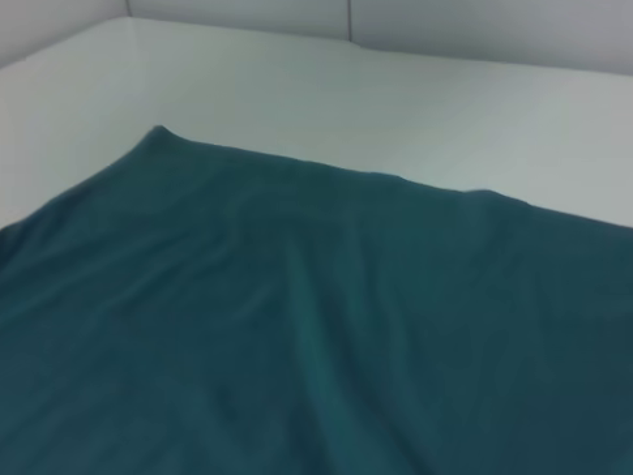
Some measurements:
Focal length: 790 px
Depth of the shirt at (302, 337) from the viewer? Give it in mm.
Approximately 519 mm.
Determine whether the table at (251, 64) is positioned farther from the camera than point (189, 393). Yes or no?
Yes.
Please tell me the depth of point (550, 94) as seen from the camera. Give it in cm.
Approximately 82.3 cm.
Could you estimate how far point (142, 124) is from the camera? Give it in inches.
Approximately 33.0 in.
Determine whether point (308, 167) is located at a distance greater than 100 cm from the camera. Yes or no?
No.
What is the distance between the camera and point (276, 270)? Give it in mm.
Approximately 585 mm.
